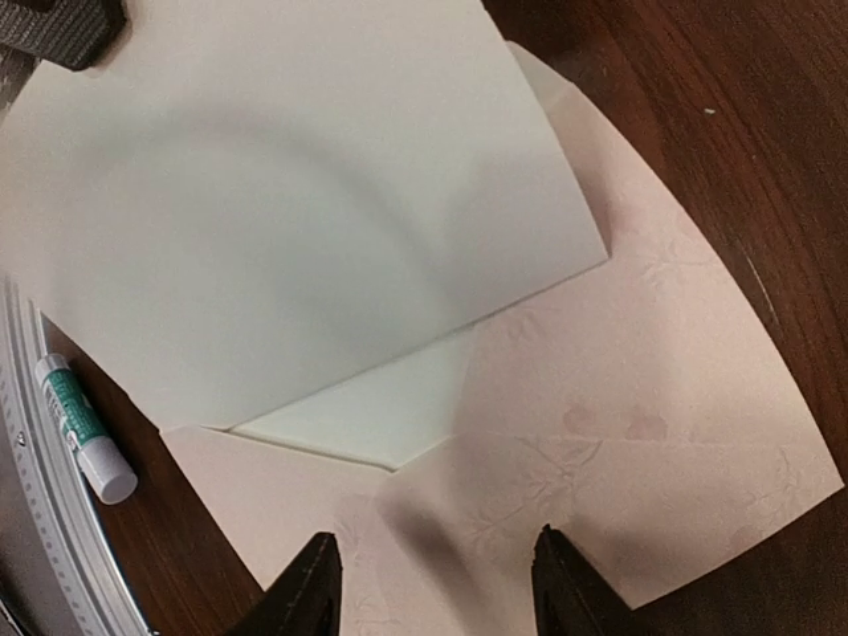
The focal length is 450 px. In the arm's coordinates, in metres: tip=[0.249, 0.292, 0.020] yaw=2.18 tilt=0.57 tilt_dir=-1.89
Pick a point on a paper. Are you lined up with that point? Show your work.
Paper: pixel (281, 198)
Where the gripper would land: (453, 536)
Error right in the picture ≈ -0.019 m
Error up in the picture ≈ 0.077 m
Picture right, in the arm's axes = (cos(yaw), sin(yaw)) = (cos(2.18), sin(2.18)) = (-0.572, 0.820)
Picture up, in the arm's axes = (-sin(yaw), cos(yaw)) = (-0.820, -0.572)
Move = error right × picture right + error up × picture up = -0.019 × (-0.572, 0.820) + 0.077 × (-0.820, -0.572) = (-0.052, -0.060) m
New position = tip + move = (0.249, 0.292) + (-0.052, -0.060) = (0.197, 0.232) m
Length of the move = √((-0.052)² + (-0.060)²) = 0.079 m
Lined up (within 0.02 m)? 0.079 ≥ 0.02, so no
